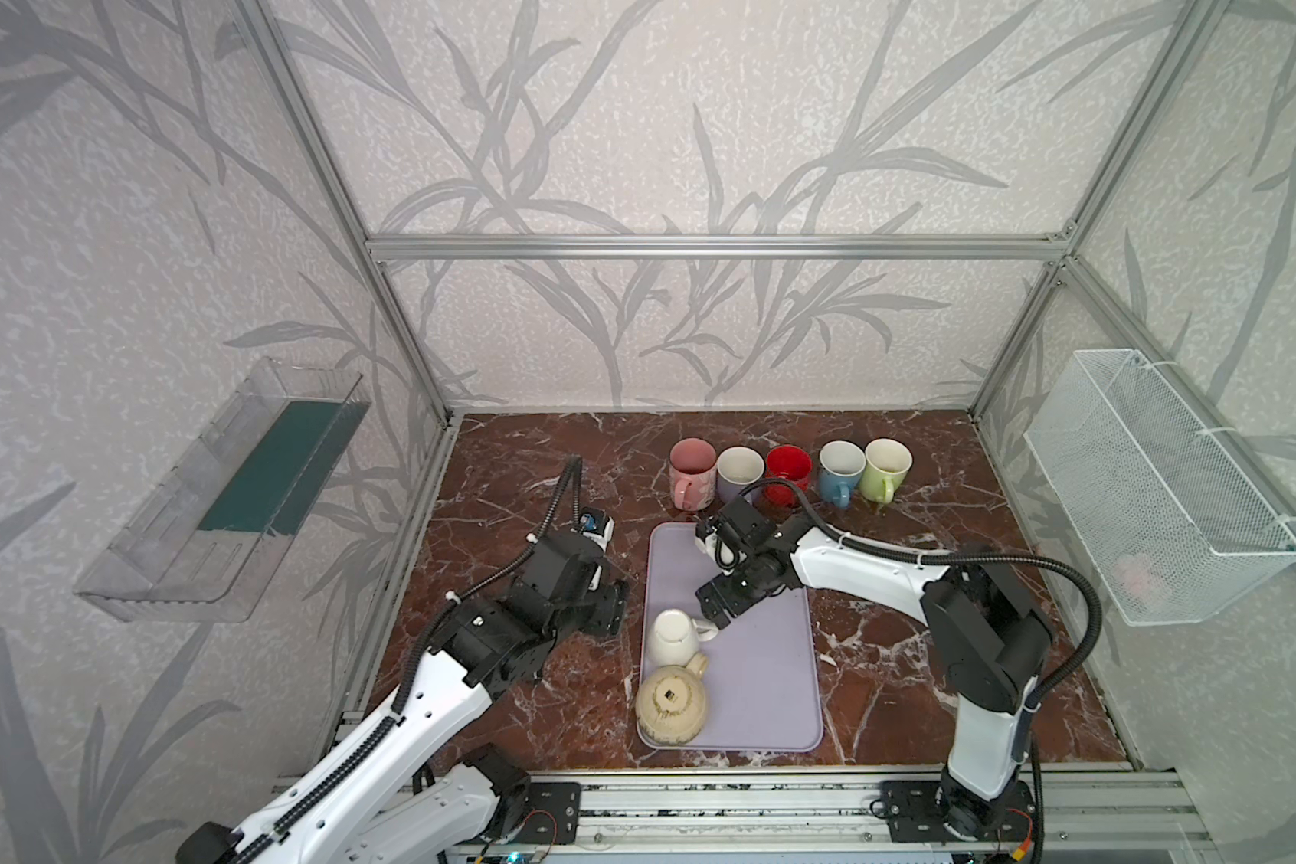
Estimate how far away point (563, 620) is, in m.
0.582
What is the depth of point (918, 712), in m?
0.842
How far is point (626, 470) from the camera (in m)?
1.144
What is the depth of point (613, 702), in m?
0.852
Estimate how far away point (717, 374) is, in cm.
122.2
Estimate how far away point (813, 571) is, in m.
0.647
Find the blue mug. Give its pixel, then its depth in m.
(841, 463), 1.046 m
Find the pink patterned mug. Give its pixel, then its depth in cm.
(692, 459), 105.6 cm
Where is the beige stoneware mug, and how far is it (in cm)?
(670, 702), 76.3 cm
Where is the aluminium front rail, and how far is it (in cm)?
(1122, 811), 76.5 cm
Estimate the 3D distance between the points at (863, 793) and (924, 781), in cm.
8.4
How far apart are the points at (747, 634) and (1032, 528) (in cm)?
62.8
